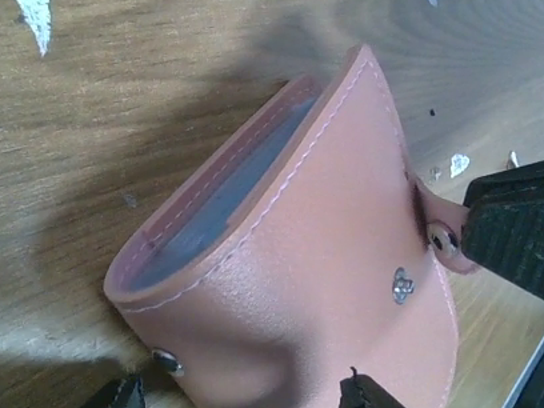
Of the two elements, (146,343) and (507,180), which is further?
(507,180)

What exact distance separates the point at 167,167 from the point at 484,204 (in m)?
0.067

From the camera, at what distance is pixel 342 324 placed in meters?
0.106

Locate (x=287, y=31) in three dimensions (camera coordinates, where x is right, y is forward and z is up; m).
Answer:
(0.003, 0.124, 0.040)

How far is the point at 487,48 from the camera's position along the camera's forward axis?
8.76 inches

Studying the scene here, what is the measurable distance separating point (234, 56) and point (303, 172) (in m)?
0.034

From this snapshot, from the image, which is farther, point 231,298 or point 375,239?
point 375,239

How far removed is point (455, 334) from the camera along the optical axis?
6.33 inches

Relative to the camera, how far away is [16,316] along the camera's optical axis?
78 millimetres

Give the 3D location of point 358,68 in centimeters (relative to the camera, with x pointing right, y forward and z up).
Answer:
(1.7, 10.8, 2.7)

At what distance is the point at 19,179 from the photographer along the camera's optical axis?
3.06 inches

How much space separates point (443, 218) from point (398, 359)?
0.036m

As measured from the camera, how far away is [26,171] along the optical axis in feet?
0.258

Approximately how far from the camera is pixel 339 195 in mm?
103

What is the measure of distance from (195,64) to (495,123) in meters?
0.174

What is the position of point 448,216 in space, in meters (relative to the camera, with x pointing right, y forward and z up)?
(0.042, 0.128, -0.003)

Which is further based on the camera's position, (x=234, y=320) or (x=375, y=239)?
(x=375, y=239)

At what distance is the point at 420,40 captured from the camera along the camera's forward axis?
0.578ft

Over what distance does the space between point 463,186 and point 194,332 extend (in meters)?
0.158

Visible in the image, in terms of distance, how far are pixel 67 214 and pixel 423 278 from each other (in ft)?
0.299

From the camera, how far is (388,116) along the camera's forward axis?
0.388 feet
